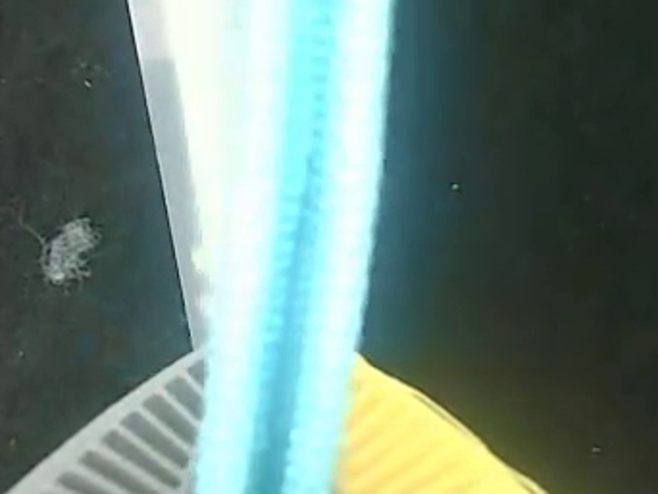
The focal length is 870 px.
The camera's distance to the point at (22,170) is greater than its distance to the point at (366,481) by 8.7 cm.
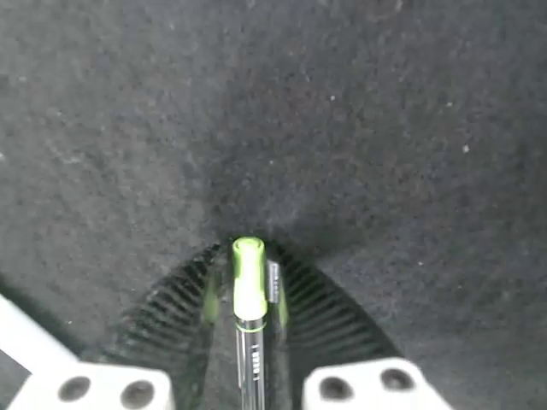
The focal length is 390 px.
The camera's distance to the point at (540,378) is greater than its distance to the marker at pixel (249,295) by 2.3 cm.
